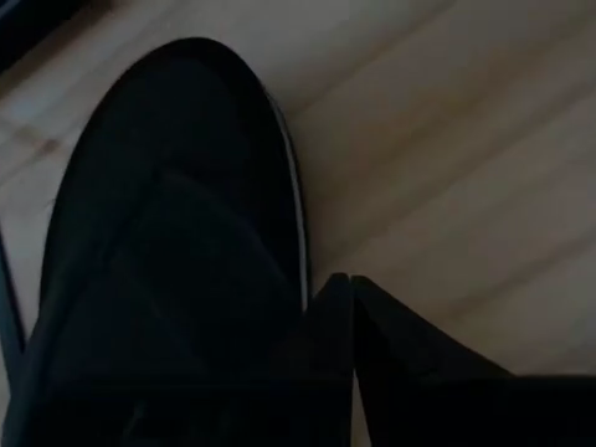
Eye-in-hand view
The spot at x=592, y=81 has a depth from the camera of 120 millimeters.
The photo places the spot at x=271, y=383 at a depth of 35 millimeters.
The camera's distance to the spot at x=42, y=339 comes out to 165 millimeters.
Measured from the camera, the spot at x=222, y=262 is 144 millimeters away.
